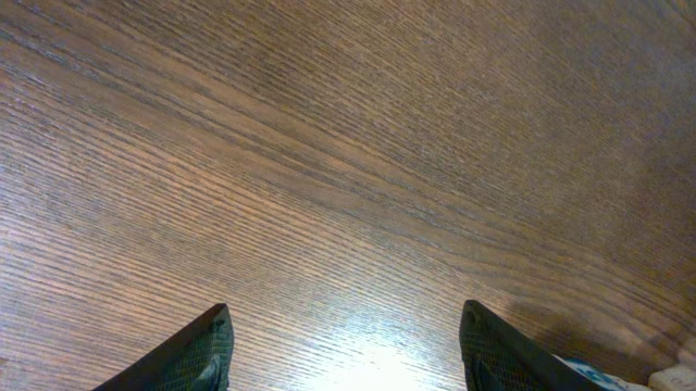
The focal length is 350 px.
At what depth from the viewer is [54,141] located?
0.406 ft

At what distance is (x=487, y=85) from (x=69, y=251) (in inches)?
7.43

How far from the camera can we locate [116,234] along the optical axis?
0.441 ft

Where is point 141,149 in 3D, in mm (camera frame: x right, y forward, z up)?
(-78, 132, 18)

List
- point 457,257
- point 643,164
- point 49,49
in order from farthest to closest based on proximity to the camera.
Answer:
point 643,164, point 457,257, point 49,49

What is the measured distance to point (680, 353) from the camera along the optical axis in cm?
24.1

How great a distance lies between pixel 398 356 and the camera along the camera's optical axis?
17.9 centimetres

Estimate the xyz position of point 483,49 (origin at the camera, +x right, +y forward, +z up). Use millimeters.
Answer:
(62, 162, 68)

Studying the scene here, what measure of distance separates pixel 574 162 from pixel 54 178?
0.773 ft

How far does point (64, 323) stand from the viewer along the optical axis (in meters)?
0.134

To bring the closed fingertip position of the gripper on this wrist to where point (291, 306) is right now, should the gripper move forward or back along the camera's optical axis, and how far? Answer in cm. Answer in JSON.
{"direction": "forward", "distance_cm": 6.4}

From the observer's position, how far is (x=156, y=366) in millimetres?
62

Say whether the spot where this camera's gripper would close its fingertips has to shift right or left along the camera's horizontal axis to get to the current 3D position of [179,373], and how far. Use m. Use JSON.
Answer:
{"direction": "left", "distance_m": 0.031}

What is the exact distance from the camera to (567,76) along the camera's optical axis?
0.177 metres

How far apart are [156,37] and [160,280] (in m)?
0.093

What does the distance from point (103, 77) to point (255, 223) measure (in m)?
0.076

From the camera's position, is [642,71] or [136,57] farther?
[642,71]

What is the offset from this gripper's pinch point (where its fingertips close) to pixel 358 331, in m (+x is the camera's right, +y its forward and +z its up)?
(0.005, 0.075, -0.032)

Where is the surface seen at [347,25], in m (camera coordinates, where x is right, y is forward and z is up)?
(-0.001, 0.144, 0.070)

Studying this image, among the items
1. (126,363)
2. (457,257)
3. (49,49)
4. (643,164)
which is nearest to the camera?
(49,49)

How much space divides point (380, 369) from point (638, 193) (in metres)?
0.181

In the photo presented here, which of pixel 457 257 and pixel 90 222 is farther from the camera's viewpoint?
pixel 457 257

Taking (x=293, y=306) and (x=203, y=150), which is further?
(x=293, y=306)

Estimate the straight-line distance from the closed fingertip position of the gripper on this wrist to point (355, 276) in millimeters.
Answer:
70

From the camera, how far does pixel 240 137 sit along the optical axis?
0.141m

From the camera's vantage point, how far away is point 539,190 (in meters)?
0.185

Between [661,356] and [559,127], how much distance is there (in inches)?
7.31
